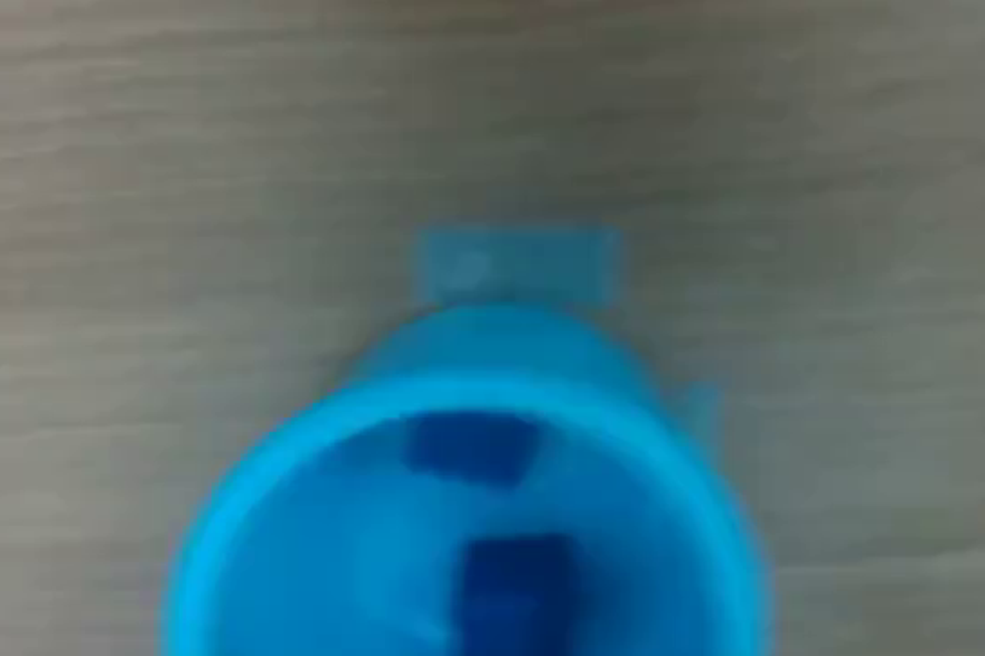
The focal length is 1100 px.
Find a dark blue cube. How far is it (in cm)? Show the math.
Pixel: (517, 602)
Edges: (456, 618), (577, 618)
Size in pixels = 577 - 456 = 121 px
Physical size ~ 2.5 cm
Distance from the camera = focal length * physical size / size in pixels = 1100 * 2.5 / 121 = 22.7 cm
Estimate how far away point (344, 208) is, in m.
0.239
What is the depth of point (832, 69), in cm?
22.9
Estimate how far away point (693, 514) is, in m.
0.177
